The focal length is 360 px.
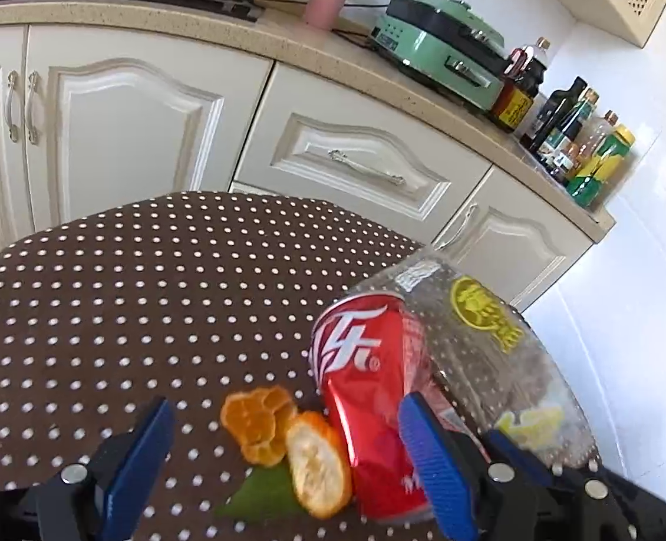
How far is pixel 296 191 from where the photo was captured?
0.612m

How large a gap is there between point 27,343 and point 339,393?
14.5cm

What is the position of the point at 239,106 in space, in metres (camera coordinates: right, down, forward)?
(-0.131, -0.247, 0.490)

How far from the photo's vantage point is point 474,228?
2.288ft

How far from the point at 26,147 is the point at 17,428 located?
62.3cm

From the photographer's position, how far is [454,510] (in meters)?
0.067

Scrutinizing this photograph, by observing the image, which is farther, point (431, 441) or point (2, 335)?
point (2, 335)

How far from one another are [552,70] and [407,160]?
2.786ft

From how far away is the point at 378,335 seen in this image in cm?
15.0

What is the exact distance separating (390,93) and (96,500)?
0.555 meters

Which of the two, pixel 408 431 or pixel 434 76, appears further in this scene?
pixel 434 76

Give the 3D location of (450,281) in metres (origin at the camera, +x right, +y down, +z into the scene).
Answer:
(0.081, 0.007, 0.240)

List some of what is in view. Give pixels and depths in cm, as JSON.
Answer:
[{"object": "orange peel", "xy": [261, 422], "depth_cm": 14.4}]

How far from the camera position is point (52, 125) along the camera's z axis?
441 mm

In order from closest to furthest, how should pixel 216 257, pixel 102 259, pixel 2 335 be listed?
1. pixel 2 335
2. pixel 102 259
3. pixel 216 257

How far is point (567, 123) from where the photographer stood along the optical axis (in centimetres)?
68.8

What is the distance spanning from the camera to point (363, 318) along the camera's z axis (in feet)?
0.507

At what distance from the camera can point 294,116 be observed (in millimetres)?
514
